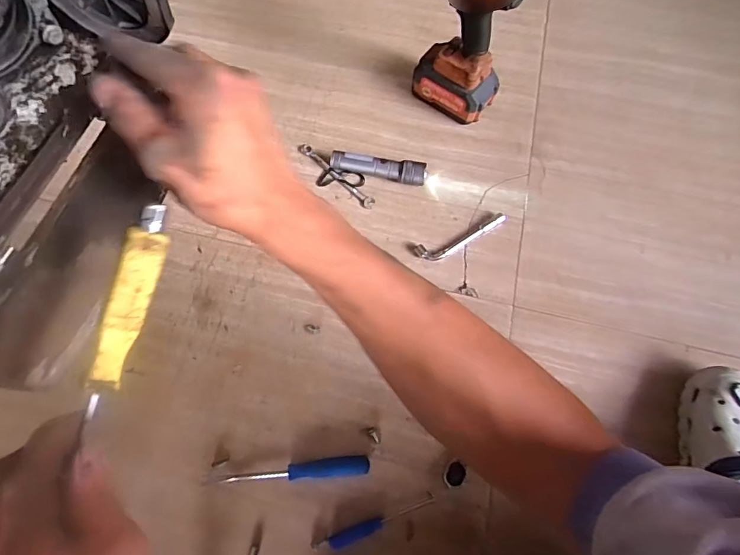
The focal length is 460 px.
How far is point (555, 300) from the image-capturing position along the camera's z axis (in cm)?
66.2

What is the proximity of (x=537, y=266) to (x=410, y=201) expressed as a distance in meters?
0.209

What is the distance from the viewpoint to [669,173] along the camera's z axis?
700mm

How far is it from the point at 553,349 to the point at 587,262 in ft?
0.457

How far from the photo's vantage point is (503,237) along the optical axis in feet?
2.251

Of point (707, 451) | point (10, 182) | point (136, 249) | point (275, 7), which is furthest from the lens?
point (275, 7)

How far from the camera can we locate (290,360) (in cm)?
62.9

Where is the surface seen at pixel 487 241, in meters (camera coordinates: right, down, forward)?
(0.173, -0.054, 0.686)

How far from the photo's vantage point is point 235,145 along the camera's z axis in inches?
9.52

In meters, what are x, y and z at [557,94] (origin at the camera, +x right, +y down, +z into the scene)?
(0.294, -0.290, 0.725)

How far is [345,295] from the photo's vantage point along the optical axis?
26.7 centimetres

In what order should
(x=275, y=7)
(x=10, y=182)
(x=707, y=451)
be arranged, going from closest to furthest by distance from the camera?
(x=10, y=182) → (x=707, y=451) → (x=275, y=7)

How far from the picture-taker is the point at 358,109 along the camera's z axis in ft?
2.506

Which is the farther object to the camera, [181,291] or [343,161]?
[343,161]

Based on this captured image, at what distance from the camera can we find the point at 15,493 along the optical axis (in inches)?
8.43

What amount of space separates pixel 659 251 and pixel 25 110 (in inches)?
29.63

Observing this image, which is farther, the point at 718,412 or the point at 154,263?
the point at 718,412

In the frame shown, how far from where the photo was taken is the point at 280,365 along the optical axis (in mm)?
628

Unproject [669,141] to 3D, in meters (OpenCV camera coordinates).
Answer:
(0.447, -0.204, 0.698)

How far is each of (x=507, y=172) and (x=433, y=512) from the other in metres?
0.493

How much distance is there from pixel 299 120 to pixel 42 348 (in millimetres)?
543

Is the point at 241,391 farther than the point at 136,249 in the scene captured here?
Yes

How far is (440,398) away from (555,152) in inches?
22.55
